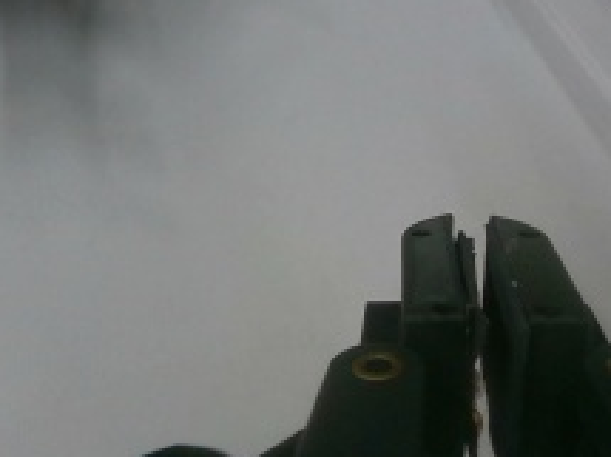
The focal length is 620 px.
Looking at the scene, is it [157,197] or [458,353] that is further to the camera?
[157,197]

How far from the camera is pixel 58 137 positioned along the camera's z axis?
25.3cm

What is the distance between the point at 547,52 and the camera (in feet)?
0.716

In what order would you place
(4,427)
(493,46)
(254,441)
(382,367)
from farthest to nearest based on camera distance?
1. (493,46)
2. (4,427)
3. (254,441)
4. (382,367)

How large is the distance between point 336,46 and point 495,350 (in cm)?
18.4

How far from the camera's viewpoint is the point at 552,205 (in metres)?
0.188

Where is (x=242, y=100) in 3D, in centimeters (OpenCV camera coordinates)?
(-2.2, -4.8, 24.1)

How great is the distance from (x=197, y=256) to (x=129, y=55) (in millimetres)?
104

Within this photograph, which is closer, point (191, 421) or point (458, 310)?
point (458, 310)

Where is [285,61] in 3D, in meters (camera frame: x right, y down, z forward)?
(-0.007, -0.065, 0.246)

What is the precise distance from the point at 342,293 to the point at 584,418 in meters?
0.128

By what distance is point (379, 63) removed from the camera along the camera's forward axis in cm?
23.5

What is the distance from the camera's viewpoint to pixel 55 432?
19.3cm

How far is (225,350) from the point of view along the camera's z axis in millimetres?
192

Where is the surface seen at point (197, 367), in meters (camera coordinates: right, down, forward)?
(-0.031, 0.042, 0.192)

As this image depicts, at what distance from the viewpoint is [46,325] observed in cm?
21.3

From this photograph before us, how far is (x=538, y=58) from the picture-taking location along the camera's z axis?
8.59 inches

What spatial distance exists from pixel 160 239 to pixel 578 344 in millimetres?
169

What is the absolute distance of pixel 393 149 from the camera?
0.214 metres

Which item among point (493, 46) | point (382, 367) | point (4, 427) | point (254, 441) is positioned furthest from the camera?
point (493, 46)

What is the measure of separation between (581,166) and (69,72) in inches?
8.07

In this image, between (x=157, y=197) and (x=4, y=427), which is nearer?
(x=4, y=427)

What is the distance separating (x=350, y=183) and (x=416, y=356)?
14.3cm
